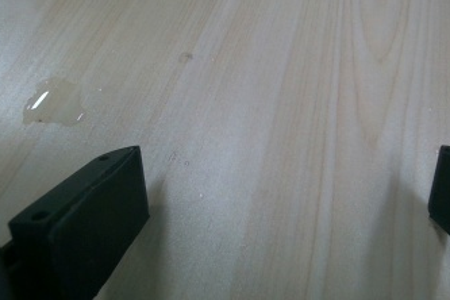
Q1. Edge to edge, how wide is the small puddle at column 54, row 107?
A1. 2cm.

